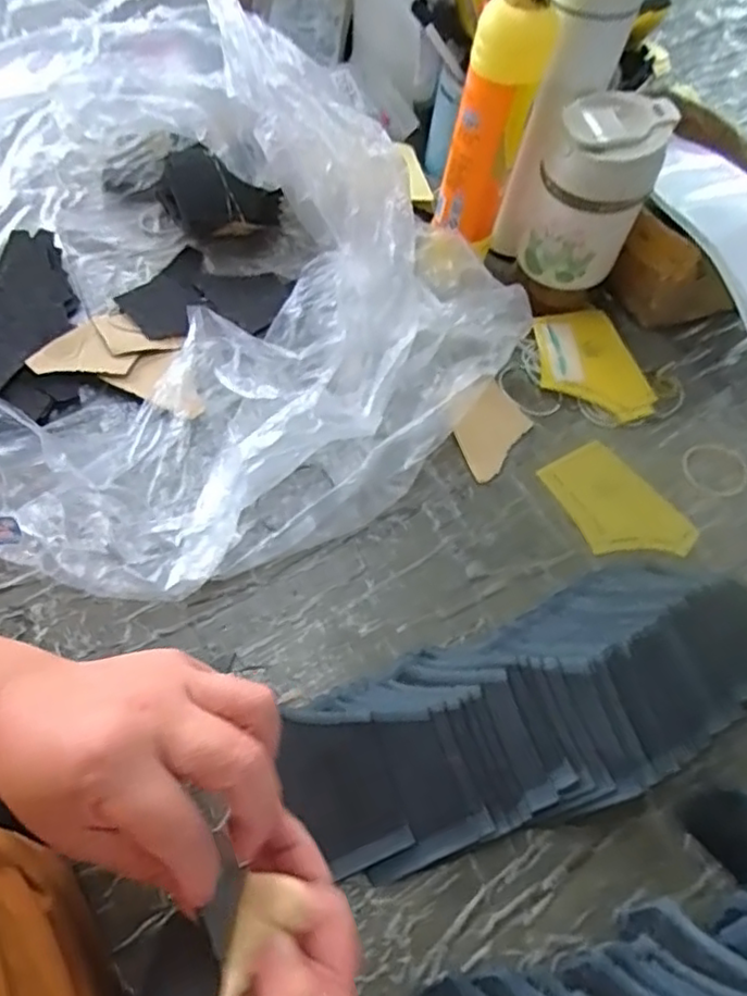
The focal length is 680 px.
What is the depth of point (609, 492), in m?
0.500
